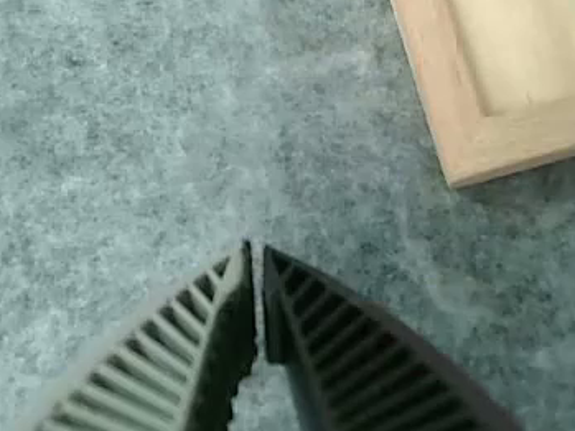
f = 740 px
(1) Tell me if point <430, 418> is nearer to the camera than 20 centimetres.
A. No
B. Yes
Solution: B. Yes
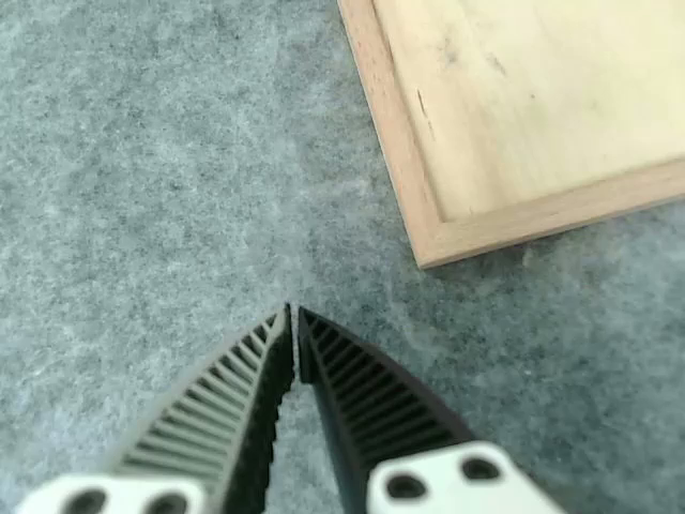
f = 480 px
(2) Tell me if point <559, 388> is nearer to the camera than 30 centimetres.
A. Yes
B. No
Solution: A. Yes
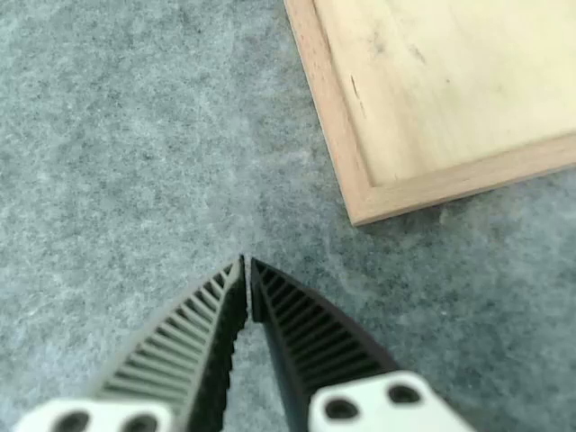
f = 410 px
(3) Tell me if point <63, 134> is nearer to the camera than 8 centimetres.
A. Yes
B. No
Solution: B. No
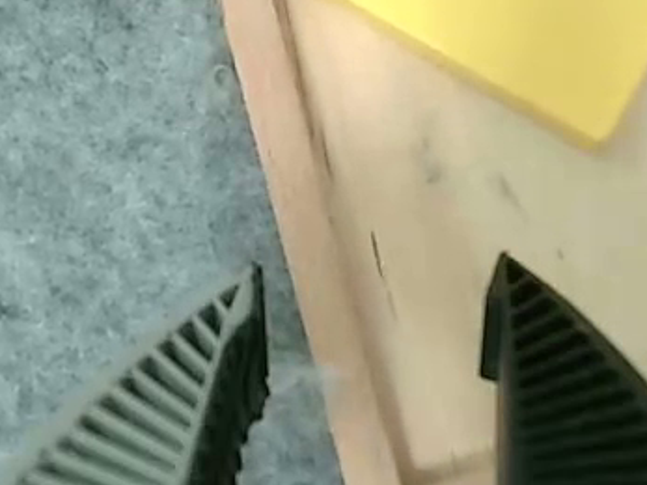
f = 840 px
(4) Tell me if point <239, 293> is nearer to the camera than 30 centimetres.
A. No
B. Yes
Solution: B. Yes
